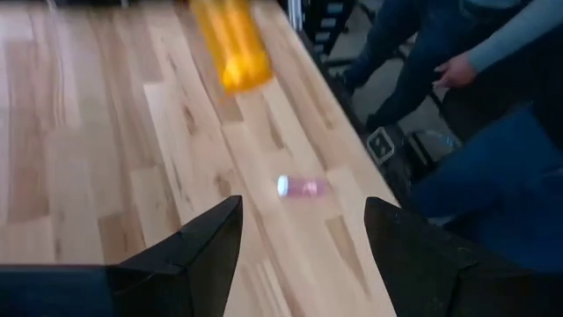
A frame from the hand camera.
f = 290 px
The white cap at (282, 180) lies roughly 292 mm from the fingertips.
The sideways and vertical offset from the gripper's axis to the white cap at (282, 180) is 12 mm to the left and 107 mm down.
